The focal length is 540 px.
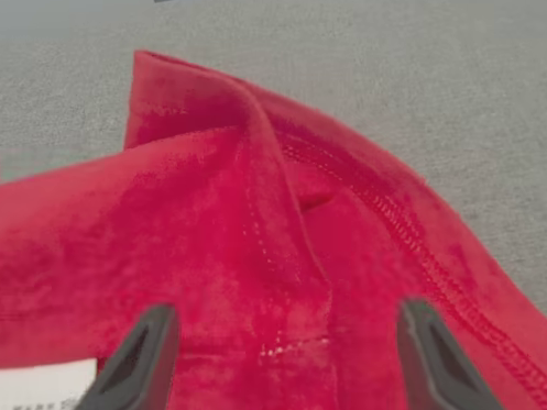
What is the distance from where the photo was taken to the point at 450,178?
171mm

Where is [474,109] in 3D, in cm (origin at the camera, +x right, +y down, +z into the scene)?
(7.2, -3.4, 19.5)

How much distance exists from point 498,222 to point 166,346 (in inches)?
4.22

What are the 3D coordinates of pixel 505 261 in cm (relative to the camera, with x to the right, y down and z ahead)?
(6.3, 1.5, 14.7)

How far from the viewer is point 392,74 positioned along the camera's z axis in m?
0.221

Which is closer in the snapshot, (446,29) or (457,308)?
(457,308)

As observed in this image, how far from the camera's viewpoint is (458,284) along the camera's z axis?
0.140 m

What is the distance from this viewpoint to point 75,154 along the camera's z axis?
21.7 centimetres

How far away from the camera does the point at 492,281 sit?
0.140m

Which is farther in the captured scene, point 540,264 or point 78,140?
point 78,140

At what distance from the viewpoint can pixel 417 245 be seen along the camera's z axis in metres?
0.149

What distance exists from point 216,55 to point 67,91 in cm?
7.3

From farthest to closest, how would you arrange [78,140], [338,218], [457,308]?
1. [78,140]
2. [338,218]
3. [457,308]

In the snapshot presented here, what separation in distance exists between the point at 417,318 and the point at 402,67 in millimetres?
154

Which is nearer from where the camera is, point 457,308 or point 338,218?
point 457,308

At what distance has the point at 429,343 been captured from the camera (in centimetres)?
8.8

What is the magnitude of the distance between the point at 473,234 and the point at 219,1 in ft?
0.742

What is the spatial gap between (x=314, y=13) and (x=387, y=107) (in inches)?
3.95

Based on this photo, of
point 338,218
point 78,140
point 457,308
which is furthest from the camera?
point 78,140

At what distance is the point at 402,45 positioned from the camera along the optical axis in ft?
0.780

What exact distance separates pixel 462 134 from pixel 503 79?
38 millimetres

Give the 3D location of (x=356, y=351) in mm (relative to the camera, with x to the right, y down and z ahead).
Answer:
(19, 34, 126)

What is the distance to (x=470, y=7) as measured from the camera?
255mm
